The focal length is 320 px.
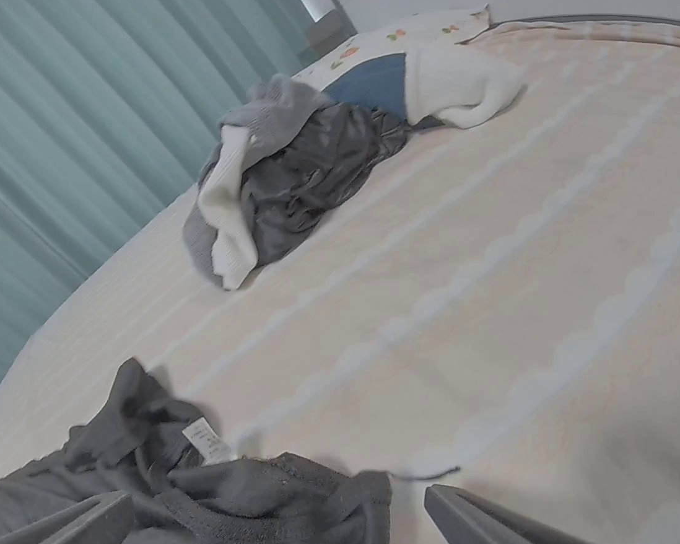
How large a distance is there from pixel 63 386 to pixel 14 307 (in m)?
1.662

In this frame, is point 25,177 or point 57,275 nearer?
point 25,177

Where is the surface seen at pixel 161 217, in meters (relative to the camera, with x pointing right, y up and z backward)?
(-0.604, 0.211, -1.013)

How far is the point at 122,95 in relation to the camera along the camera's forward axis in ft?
3.849

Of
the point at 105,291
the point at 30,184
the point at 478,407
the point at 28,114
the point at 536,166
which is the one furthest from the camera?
the point at 30,184

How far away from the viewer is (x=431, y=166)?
1.053 feet

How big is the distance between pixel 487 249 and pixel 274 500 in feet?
0.608

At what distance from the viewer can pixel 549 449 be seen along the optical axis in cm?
10.4

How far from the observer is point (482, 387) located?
0.451ft

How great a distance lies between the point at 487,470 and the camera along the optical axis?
108 millimetres

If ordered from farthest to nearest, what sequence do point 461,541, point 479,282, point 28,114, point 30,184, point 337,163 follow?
point 30,184, point 28,114, point 337,163, point 479,282, point 461,541

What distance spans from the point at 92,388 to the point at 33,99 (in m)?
1.574

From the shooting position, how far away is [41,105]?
3.327ft

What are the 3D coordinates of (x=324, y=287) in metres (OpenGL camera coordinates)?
(-0.011, -0.012, -0.249)

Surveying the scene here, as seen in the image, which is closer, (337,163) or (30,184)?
(337,163)

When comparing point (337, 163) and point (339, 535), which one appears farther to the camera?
point (337, 163)

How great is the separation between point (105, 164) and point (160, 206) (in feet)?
1.113

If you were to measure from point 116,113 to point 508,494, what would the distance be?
172.6cm

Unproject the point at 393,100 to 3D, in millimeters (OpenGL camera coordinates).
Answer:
(66, 198, -363)

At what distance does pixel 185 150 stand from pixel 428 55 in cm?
138.1

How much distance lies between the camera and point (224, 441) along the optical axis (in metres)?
0.172

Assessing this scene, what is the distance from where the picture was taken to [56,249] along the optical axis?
127.8cm

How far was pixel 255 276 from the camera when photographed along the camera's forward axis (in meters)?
0.316
